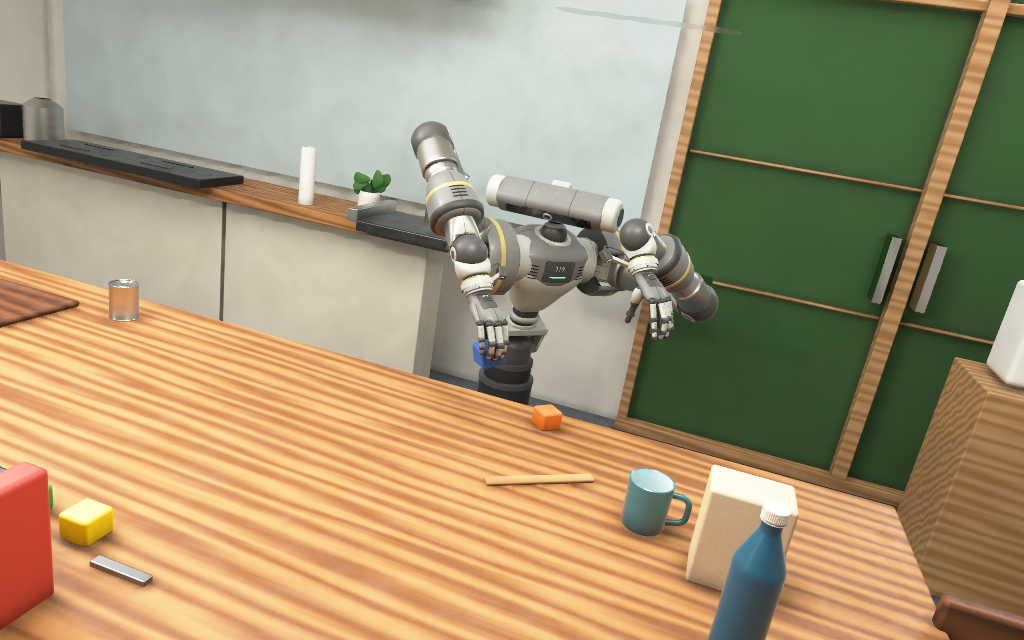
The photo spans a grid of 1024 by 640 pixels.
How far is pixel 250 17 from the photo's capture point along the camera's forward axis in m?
3.779

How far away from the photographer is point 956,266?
3.106 metres

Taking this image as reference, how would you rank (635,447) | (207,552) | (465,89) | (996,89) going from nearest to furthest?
(207,552), (635,447), (996,89), (465,89)

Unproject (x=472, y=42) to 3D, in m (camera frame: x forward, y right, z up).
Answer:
(3.460, -0.195, 1.368)

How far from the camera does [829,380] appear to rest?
11.118ft

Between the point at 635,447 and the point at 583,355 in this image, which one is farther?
the point at 583,355

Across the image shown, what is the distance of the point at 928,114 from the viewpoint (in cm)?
299.3

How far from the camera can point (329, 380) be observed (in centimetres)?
160.7

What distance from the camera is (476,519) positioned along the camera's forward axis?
46.50 inches

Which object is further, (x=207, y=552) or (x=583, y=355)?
(x=583, y=355)

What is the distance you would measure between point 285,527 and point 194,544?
0.424 ft

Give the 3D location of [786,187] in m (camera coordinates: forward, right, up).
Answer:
(3.230, 1.263, 0.610)

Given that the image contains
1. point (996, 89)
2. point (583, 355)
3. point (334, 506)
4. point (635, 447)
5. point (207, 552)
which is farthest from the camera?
point (583, 355)

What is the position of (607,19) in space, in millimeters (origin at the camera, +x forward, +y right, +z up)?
(3249, 442, 1391)

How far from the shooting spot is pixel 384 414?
4.889ft

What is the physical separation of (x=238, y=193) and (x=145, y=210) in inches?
28.45

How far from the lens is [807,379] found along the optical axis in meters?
3.418

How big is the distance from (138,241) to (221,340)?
2.515 metres

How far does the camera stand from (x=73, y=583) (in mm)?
908

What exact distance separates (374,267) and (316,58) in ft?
4.023

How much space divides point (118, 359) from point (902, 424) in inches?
129.46

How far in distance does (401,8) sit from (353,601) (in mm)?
3239

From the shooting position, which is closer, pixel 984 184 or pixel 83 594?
pixel 83 594
